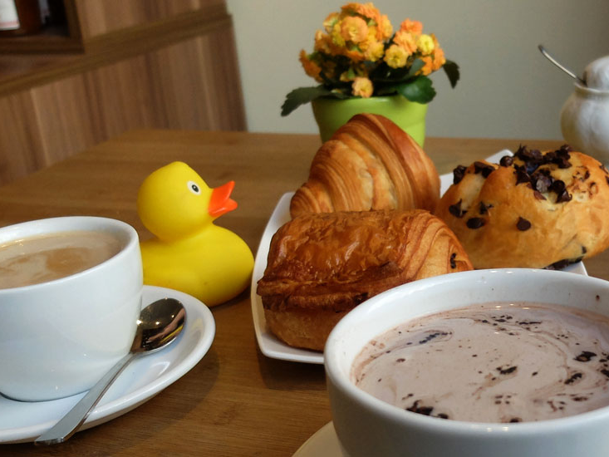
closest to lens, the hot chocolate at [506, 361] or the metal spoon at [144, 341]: the hot chocolate
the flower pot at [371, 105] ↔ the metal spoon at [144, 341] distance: 32.9 centimeters
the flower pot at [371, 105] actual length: 8.6 centimeters
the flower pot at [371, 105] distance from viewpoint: 77.3 centimeters
